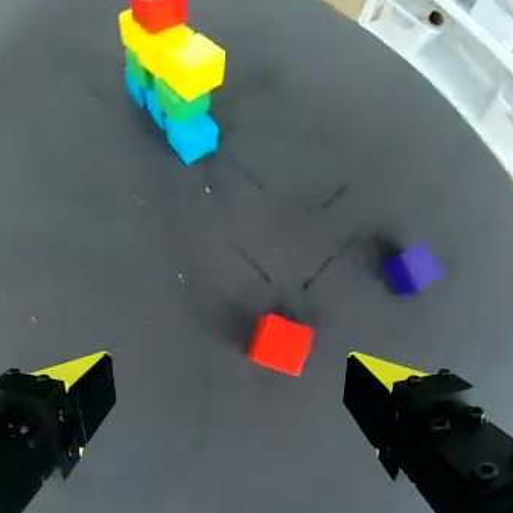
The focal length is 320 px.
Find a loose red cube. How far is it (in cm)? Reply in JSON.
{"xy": [282, 341], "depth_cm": 18.4}
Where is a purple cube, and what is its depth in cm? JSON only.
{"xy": [414, 268], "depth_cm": 20.8}
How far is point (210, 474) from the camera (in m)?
0.181
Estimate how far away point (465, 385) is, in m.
0.070
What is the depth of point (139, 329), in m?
0.206
